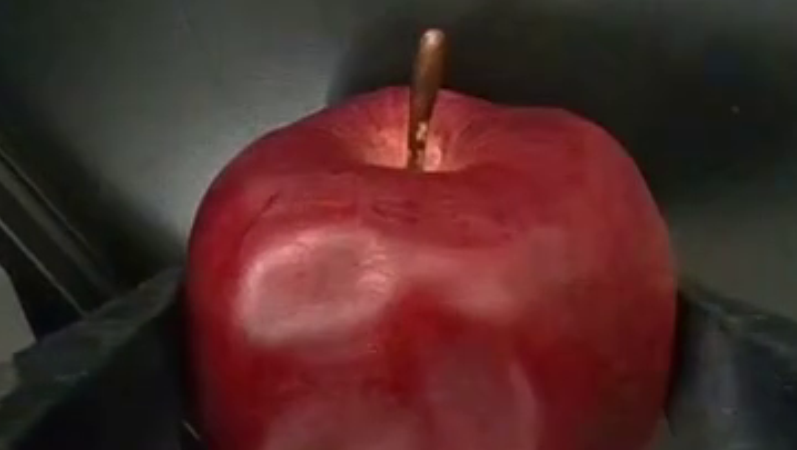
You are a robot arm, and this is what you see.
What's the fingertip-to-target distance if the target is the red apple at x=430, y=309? 3.5 cm.
